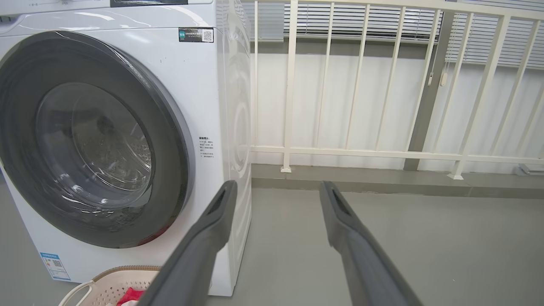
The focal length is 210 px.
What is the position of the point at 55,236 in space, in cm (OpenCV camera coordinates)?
(-58.2, 23.3, 54.1)

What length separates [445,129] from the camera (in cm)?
123.9

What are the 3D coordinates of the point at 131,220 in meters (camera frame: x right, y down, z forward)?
(-0.317, 0.160, 0.473)

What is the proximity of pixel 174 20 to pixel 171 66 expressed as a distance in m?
0.083

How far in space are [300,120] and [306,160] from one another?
286 millimetres

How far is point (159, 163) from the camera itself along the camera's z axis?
1.399 feet

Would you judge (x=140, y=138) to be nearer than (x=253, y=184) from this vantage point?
Yes

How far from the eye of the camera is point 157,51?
15.30 inches

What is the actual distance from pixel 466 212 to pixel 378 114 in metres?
0.675

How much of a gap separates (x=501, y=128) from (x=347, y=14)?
1.125 m

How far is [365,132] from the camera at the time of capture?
1.315 metres

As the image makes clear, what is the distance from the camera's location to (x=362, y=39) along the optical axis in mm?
1092

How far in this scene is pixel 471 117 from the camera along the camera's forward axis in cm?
116.1

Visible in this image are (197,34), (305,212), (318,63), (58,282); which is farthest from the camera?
(318,63)

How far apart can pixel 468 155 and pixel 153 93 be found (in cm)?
165.3

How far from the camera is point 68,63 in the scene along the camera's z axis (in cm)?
37.9

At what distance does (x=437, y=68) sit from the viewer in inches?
45.95

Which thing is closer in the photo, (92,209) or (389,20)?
(92,209)

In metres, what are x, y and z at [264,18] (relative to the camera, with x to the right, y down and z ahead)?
(-0.022, -0.701, 1.092)

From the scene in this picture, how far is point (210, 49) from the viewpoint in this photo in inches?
15.09

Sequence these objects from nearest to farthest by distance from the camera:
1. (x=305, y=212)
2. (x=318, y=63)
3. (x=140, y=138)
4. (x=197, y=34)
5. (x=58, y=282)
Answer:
(x=197, y=34) < (x=140, y=138) < (x=58, y=282) < (x=305, y=212) < (x=318, y=63)

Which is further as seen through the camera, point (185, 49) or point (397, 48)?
point (397, 48)

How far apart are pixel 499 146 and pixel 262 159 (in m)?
1.477
